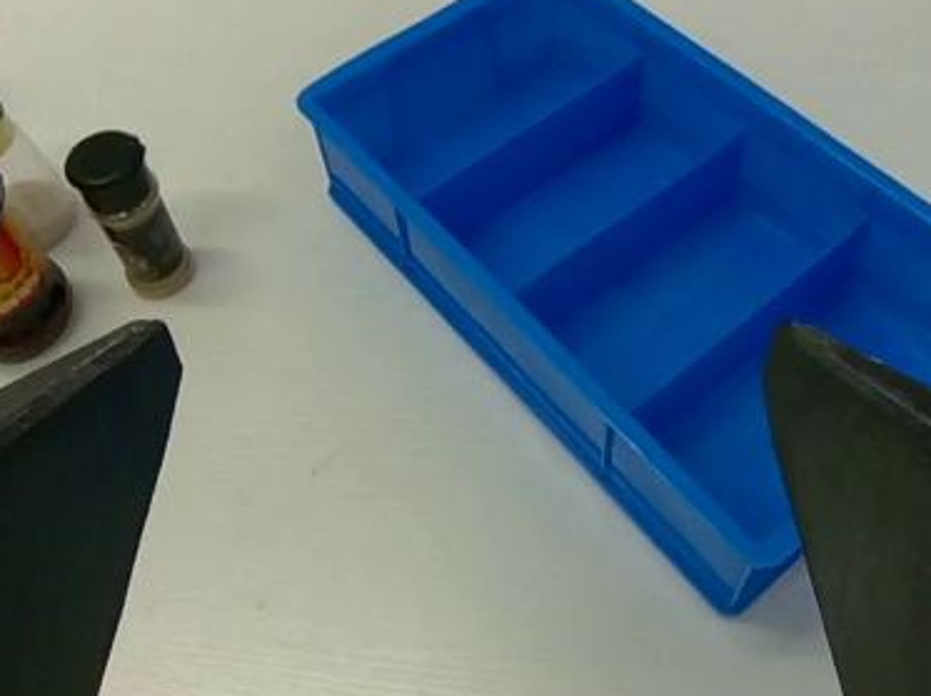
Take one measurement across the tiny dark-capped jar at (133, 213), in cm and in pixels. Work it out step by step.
True size: about 3.3 cm
Edges: (104, 231), (160, 197)
Apparent size = sqrt((160 - 104)^2 + (231 - 197)^2) = 66 px
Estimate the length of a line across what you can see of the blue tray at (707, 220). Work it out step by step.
True size: about 20.6 cm
Edges: (500, 373), (783, 102)
Apparent size = sqrt((783 - 500)^2 + (373 - 102)^2) = 392 px
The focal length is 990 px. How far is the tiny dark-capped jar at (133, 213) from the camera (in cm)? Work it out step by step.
Distance = focal length * true size / apparent size = 990 * 3.3 / 66 = 49.5 cm
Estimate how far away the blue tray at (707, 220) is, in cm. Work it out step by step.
Distance = focal length * true size / apparent size = 990 * 20.6 / 392 = 52.0 cm
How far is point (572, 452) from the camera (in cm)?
49.0
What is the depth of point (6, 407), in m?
0.107
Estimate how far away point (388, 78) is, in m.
0.578
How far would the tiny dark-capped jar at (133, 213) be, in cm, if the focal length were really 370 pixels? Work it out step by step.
Distance = focal length * true size / apparent size = 370 * 3.3 / 66 = 18.5 cm
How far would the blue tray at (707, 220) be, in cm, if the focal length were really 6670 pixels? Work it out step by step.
Distance = focal length * true size / apparent size = 6670 * 20.6 / 392 = 350.5 cm
